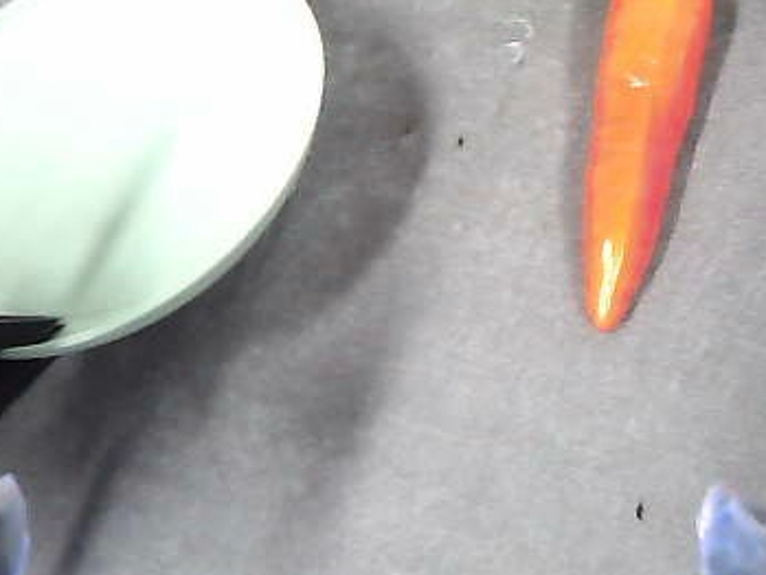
The arm's lateral step to align the jaws with the carrot at pixel (639,130) is 10 cm to the right.
The forward distance from the fingertips along the gripper's axis to the carrot at pixel (639,130) is 24 cm.
